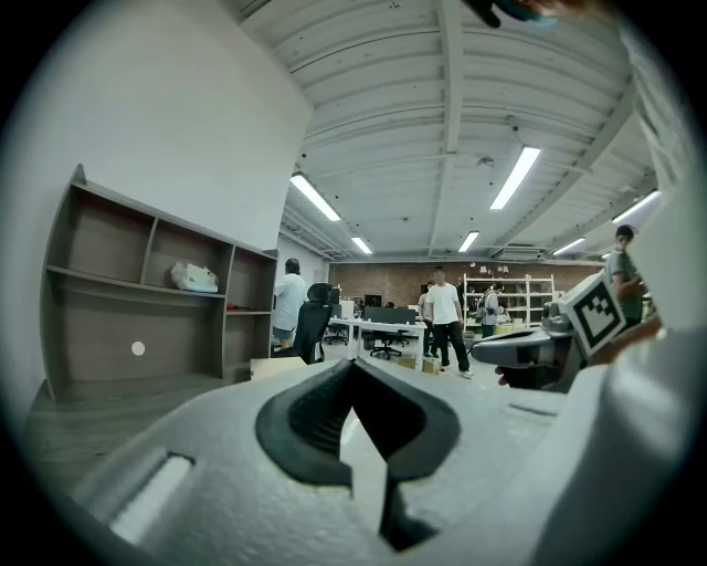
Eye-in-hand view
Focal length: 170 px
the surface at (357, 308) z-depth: 9.9 ft
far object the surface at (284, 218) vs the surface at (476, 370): the surface at (284, 218)
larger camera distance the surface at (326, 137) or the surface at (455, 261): the surface at (455, 261)
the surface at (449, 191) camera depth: 7.7 ft
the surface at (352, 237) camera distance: 12.7 ft
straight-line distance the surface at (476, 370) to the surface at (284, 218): 16.5 ft
